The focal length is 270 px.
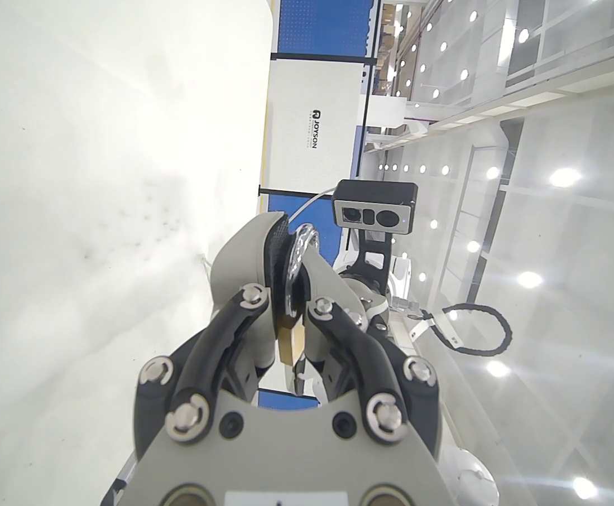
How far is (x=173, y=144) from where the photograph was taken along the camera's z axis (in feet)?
0.827

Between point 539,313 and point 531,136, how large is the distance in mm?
4230

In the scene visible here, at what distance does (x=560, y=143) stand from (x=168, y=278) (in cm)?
829.6

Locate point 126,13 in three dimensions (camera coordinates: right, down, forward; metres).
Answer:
(-0.126, -0.167, 0.161)

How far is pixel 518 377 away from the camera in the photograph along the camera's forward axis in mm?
6504

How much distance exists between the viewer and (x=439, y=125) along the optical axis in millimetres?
8303

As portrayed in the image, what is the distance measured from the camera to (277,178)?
10.262 ft

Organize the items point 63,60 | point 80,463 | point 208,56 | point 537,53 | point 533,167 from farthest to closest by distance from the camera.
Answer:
point 533,167 > point 537,53 > point 208,56 > point 80,463 > point 63,60

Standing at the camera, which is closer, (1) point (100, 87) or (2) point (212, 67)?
(1) point (100, 87)

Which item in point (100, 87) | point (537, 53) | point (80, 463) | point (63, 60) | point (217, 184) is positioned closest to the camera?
point (63, 60)

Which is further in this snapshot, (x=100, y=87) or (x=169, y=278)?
(x=169, y=278)

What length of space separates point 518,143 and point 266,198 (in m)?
7.122

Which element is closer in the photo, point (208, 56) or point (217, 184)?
point (208, 56)

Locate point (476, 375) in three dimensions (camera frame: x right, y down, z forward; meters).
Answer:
(4.755, 3.434, 7.621)

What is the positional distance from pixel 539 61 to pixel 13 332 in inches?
334.35

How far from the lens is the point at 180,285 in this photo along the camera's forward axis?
1.068 ft

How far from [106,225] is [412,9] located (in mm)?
11659

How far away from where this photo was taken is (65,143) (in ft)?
0.466

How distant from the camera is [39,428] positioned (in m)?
0.157

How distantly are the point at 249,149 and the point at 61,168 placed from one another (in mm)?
401

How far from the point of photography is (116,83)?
0.554ft

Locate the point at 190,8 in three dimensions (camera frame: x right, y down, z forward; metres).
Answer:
(-0.113, -0.239, 0.232)

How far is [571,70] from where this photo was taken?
4810 millimetres
